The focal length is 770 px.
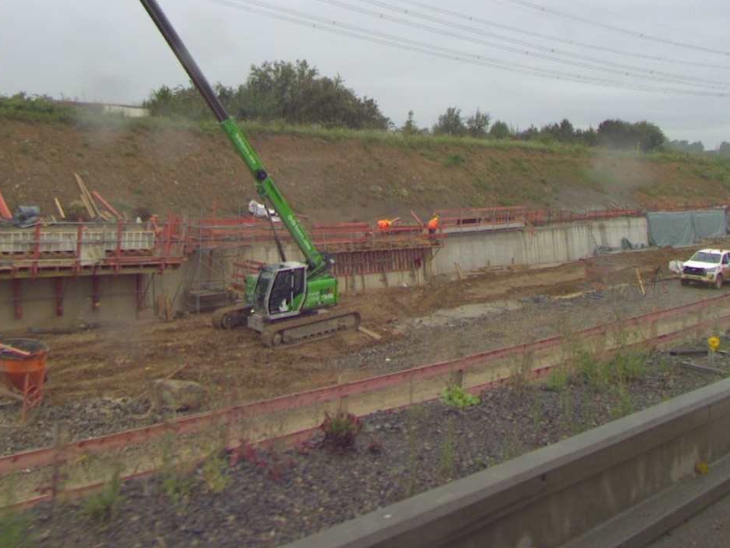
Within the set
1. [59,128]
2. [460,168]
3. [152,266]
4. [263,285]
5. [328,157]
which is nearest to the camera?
[263,285]

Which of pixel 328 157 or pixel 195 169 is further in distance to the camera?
pixel 328 157

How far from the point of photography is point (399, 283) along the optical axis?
45.8 m

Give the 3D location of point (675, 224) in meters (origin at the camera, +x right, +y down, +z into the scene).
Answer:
(27.98, -4.55, 73.36)

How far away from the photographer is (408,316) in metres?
33.6

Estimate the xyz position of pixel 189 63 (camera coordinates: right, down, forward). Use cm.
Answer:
(-594, -681, 2502)

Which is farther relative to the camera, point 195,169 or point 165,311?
point 195,169

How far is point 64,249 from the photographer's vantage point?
3072cm

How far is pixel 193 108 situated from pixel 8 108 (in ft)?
42.6

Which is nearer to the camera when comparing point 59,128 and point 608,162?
point 59,128

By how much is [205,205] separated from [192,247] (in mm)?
5177

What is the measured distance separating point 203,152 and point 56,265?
17800mm

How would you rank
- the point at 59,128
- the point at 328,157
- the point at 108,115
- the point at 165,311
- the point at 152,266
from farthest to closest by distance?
the point at 328,157, the point at 108,115, the point at 59,128, the point at 165,311, the point at 152,266

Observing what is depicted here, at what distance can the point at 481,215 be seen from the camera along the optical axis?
5106cm

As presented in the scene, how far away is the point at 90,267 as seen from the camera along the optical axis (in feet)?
98.6

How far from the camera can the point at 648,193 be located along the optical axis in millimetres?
77064

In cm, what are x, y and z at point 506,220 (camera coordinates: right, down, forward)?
(942, -349, 5318)

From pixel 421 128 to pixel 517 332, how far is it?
3999cm

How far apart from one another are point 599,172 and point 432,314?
1827 inches

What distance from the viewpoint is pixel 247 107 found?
6117 centimetres

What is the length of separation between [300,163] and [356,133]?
9.07m

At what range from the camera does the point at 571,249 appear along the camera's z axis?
5997cm

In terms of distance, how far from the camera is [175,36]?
24.5 m
